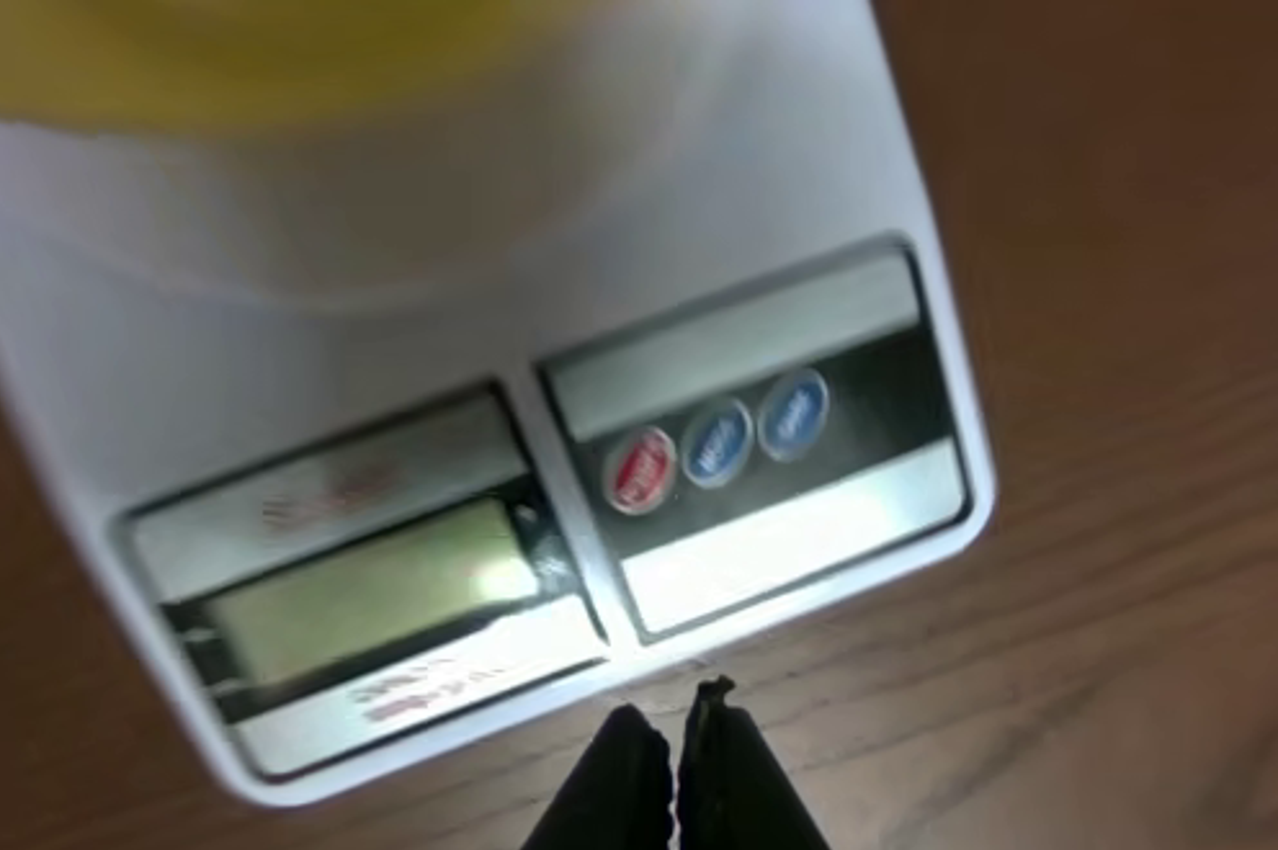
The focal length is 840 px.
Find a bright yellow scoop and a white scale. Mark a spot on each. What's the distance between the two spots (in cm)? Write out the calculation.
Bright yellow scoop: pixel (163, 65), depth ≈ 10.9 cm
White scale: pixel (495, 415), depth ≈ 14.1 cm
Difference across the image ≈ 5.8 cm
Depth difference = 14.1 - 10.9 = 3.2 cm
Distance = sqrt(difference across the image^2 + depth difference^2) = sqrt(5.8^2 + 3.2^2) = 6.6 cm
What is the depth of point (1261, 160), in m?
0.173
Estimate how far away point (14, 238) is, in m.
0.126
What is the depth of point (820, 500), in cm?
15.3
